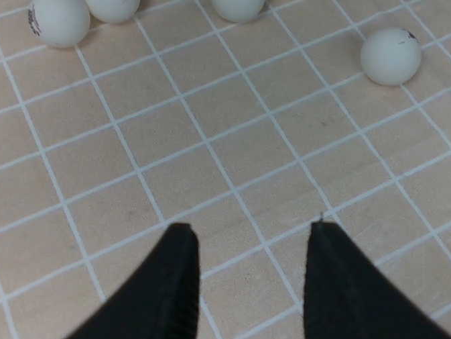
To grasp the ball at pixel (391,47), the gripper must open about 4 cm.
